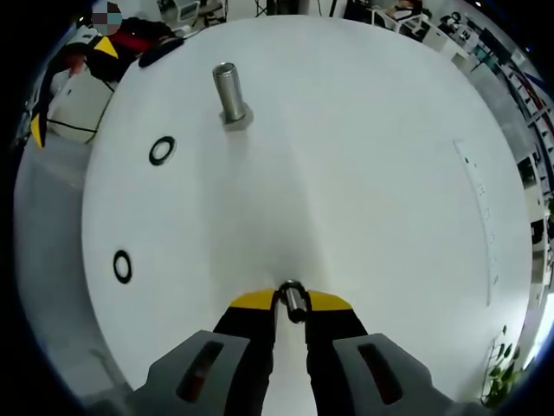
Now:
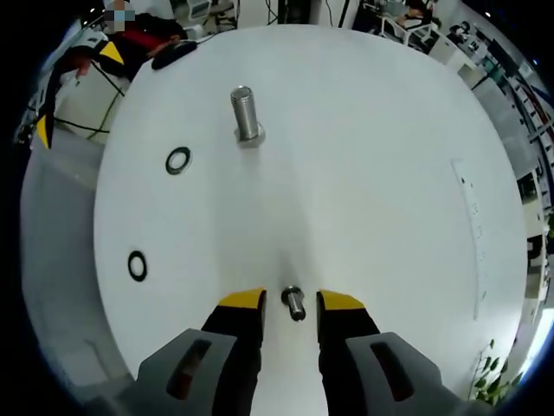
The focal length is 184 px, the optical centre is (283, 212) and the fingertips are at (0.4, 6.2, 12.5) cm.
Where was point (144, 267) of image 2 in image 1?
[129, 268]
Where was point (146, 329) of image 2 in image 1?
[137, 335]
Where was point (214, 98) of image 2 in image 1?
[200, 89]
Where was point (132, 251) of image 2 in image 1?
[117, 251]
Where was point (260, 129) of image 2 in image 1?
[247, 110]
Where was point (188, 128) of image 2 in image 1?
[173, 120]
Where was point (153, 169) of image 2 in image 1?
[138, 162]
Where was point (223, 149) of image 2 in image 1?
[209, 135]
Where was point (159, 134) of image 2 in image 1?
[145, 128]
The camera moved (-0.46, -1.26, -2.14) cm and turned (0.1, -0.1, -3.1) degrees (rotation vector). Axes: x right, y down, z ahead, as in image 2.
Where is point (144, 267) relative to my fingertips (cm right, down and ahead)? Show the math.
Same point in image 1: (129, 268)
Lens distortion: too large to triangulate
Estimated depth ≈ 15.1 cm
Right of the camera ≈ -15.1 cm
Down from the camera ≈ 6.1 cm
Offset = (right, down, depth) − fingertips = (-15.1, 6.1, 15.1) − (0.4, 6.2, 12.5) = (-15.5, -0.1, 2.6) cm
Is that point where the fingertips would close? no
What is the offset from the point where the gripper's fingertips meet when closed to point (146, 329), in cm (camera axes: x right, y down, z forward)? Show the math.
Same point in image 1: (137, 335)
Lens distortion: too large to triangulate
Estimated depth ≈ 13.4 cm
Right of the camera ≈ -15.8 cm
Down from the camera ≈ 13.6 cm
Offset = (right, down, depth) − fingertips = (-15.8, 13.6, 13.4) − (0.4, 6.2, 12.5) = (-16.2, 7.4, 0.9) cm
Is that point where the fingertips would close? no
